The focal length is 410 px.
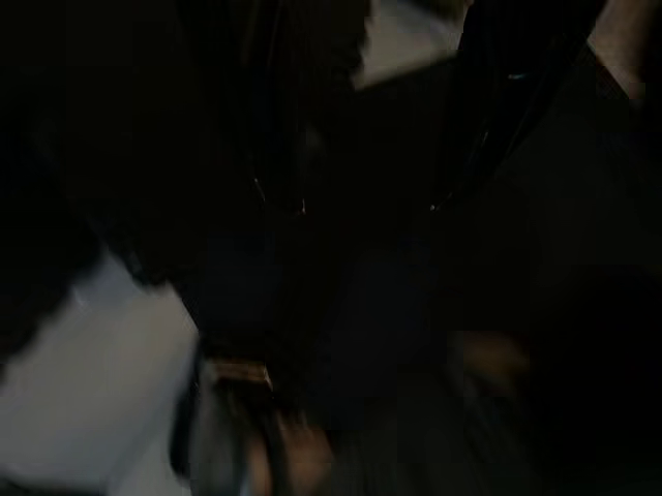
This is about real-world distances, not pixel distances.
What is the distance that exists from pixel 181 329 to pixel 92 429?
146 millimetres

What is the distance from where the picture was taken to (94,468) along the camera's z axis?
456mm

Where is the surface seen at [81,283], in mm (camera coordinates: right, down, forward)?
(-309, 34, 503)

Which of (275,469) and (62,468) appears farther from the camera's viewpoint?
(62,468)

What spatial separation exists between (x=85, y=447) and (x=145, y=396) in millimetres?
79

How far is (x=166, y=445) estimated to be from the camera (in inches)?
19.19

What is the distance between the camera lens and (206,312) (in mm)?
543

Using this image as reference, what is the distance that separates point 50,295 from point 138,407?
0.544 ft

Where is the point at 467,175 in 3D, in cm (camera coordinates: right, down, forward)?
(3.1, -1.9, 9.4)

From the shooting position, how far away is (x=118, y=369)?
492mm

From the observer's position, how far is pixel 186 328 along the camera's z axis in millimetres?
530

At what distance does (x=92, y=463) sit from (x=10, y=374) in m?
0.135

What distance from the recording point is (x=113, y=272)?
0.519 m

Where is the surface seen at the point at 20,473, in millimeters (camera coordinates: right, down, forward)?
(-331, 232, 432)

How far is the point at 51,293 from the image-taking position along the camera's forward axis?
18.22 inches

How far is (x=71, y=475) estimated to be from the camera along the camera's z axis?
447mm

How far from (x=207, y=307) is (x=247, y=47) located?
1.679 feet

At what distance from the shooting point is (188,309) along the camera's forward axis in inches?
21.12

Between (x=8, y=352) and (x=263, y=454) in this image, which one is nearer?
(x=263, y=454)

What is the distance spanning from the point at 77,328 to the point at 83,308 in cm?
2.4
